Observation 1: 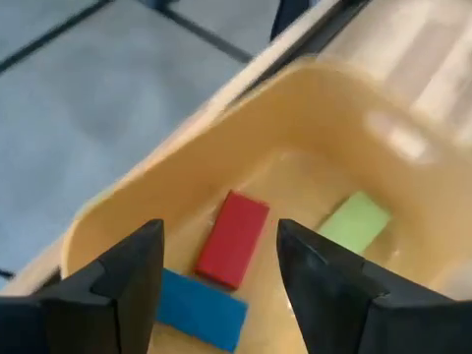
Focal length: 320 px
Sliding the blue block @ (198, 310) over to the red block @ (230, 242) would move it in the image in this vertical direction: up.
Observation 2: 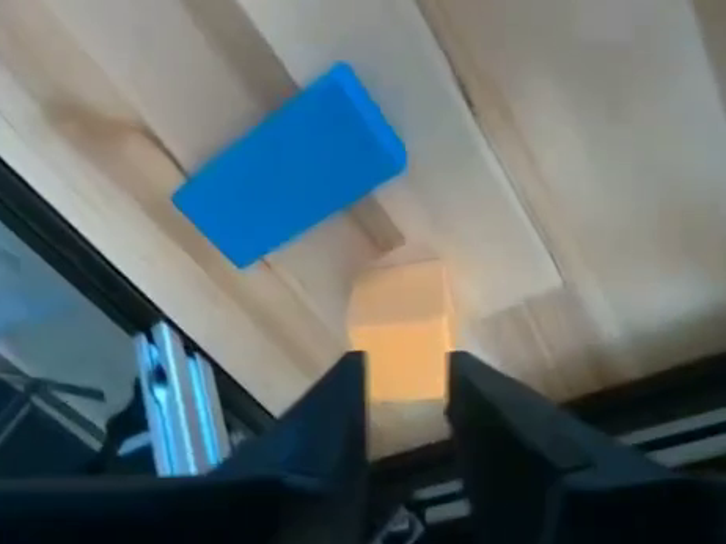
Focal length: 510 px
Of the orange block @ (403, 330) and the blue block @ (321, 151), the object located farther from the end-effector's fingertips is the blue block.
